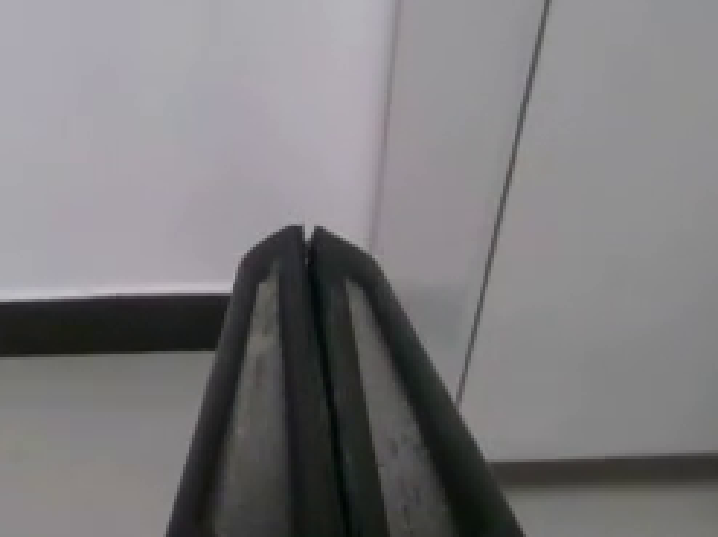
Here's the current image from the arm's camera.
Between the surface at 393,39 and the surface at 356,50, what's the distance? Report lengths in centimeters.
I get 2.9 centimeters.
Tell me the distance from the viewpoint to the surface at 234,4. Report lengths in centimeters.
68.6 centimeters, roughly.
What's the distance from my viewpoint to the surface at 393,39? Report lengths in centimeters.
Roughly 72.0 centimeters.
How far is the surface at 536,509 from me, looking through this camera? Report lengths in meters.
0.757 meters.
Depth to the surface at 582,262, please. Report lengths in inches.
22.1 inches or so.
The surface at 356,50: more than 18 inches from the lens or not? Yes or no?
yes
